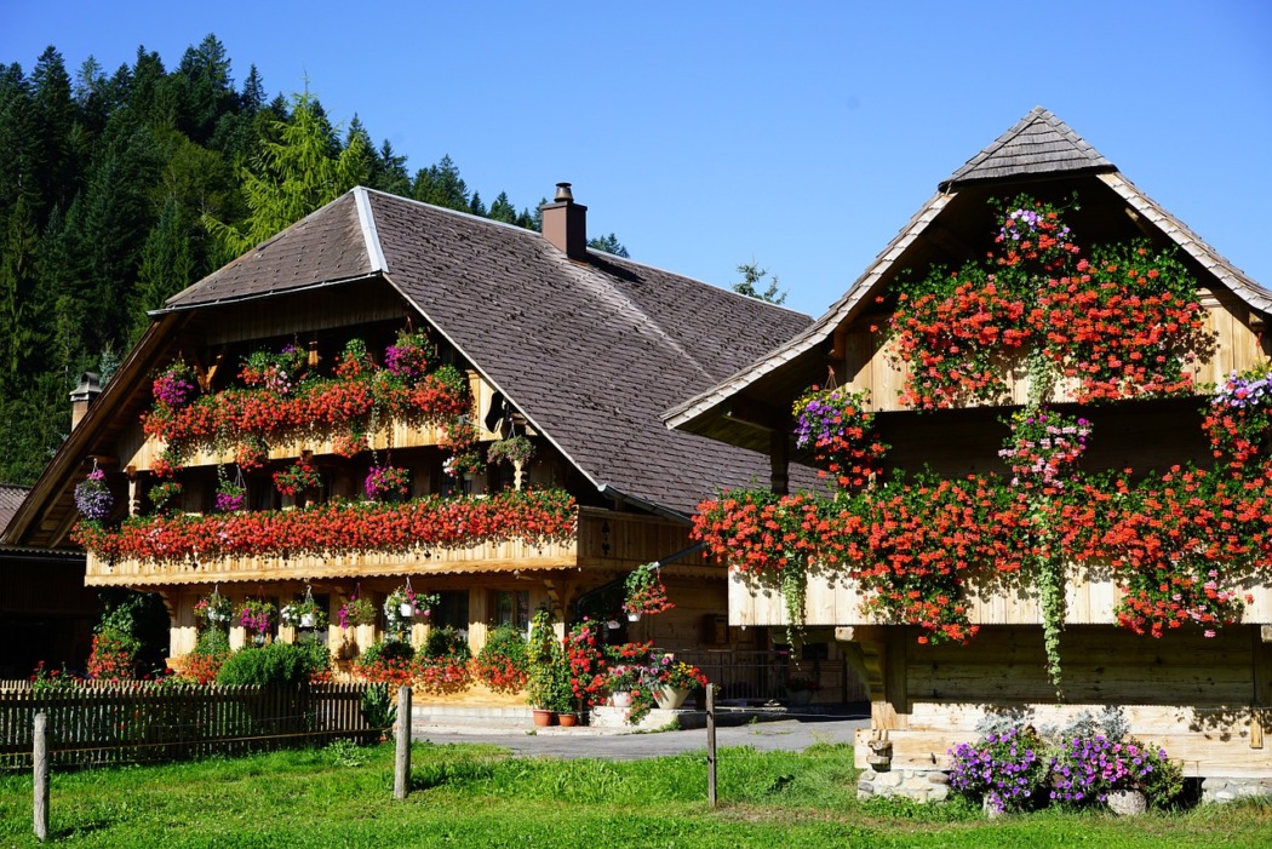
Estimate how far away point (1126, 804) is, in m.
16.828
